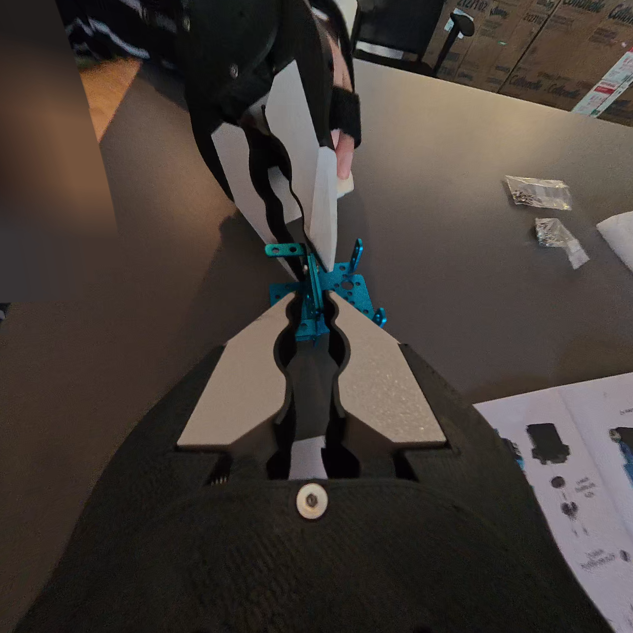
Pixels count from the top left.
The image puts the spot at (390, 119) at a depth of 0.289 m.
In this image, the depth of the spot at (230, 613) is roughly 0.038 m.
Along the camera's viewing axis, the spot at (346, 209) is 0.226 m out.
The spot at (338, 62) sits 0.152 m from the camera.
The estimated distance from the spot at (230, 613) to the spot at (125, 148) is 0.282 m.
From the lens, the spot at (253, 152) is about 0.151 m away.
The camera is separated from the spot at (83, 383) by 0.142 m.
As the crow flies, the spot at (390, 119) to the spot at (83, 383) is 0.355 m.
